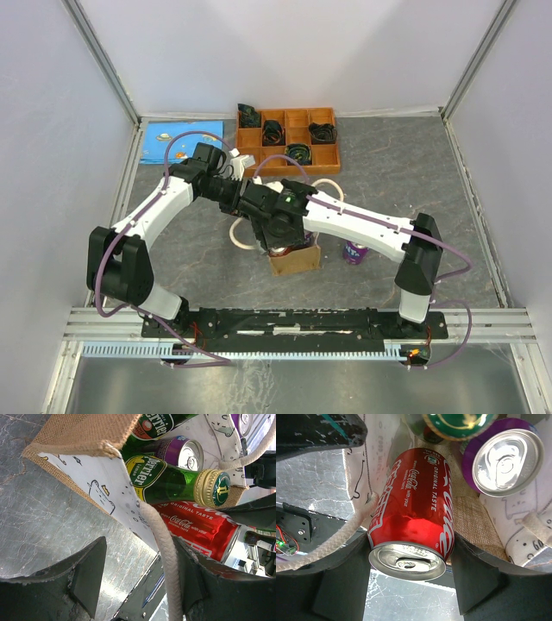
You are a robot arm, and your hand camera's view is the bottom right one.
Side to side, the width of the red Coca-Cola can located at [414, 509] is about 2.3 inches.
From one end to the other, the red Coca-Cola can located at [414, 509] is roughly 4.6 inches.
Seen from the camera, the red Coca-Cola can located at [414, 509] lies at a depth of 4.2 inches.
The actual distance between the red Coca-Cola can located at [414, 509] and the purple can located at [506, 457] is close to 3.5 inches.
